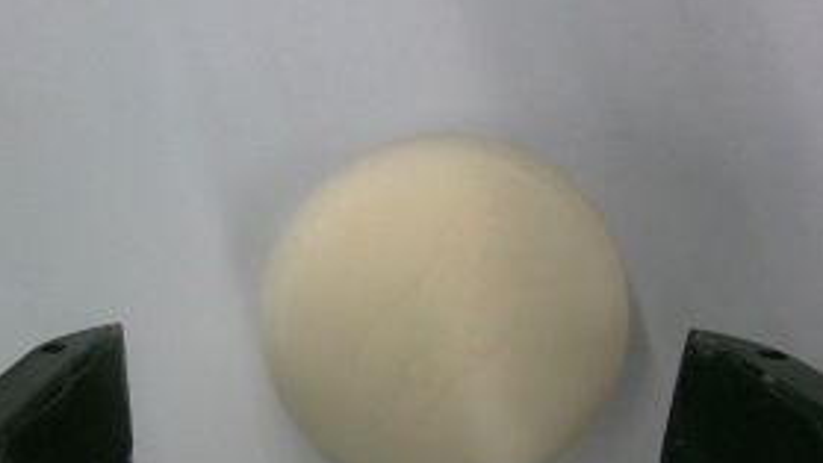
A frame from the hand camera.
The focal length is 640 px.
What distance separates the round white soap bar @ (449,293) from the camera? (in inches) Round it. 4 inches
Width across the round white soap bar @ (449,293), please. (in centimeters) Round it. 6 centimeters
